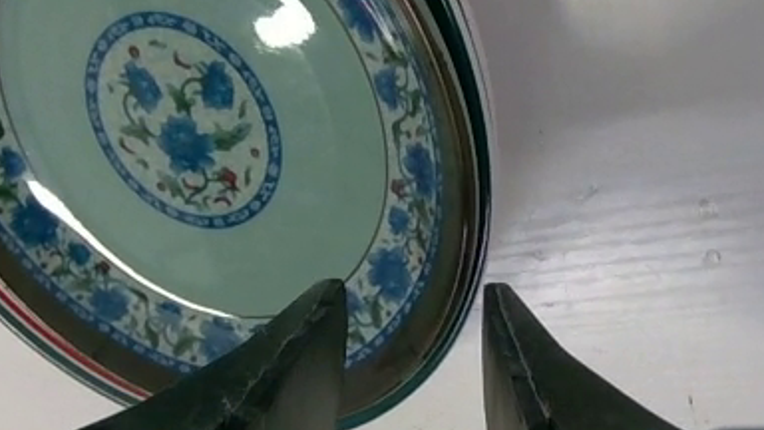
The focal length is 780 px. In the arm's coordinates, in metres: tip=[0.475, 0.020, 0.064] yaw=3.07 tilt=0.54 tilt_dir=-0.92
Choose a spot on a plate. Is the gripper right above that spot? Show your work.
Plate: at (142, 186)
Where the gripper would land: (455, 242)
Gap right in the picture ~ -0.088 m
Gap up in the picture ~ -0.004 m
Picture right, in the arm's axes = (cos(yaw), sin(yaw)) = (cos(3.07), sin(3.07)) = (-0.997, 0.072)
Picture up, in the arm's axes = (-sin(yaw), cos(yaw)) = (-0.072, -0.997)
Move = gap right * picture right + gap up * picture up = -0.088 * (-0.997, 0.072) + (-0.004) * (-0.072, -0.997) = (0.088, -0.002) m
Target = tip + move = (0.475, 0.020) + (0.088, -0.002) = (0.563, 0.018) m
Distance to move = sqrt(0.088**2 + (-0.002)**2) = 0.088 m
Lined up (within 0.02 m)? 0.088 >= 0.02, so no
